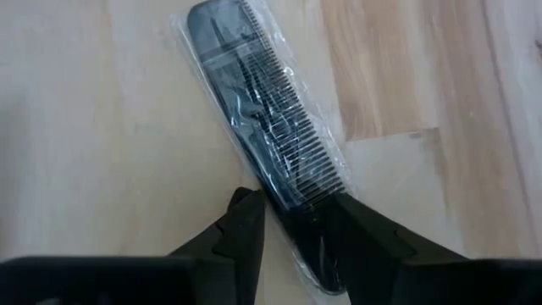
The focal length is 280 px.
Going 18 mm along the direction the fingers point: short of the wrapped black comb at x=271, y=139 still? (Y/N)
N
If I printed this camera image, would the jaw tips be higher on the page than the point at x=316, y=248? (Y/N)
Y
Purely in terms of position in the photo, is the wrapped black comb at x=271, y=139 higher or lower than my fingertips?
Higher
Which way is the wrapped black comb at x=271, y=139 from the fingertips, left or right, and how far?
Left: 0.4 in
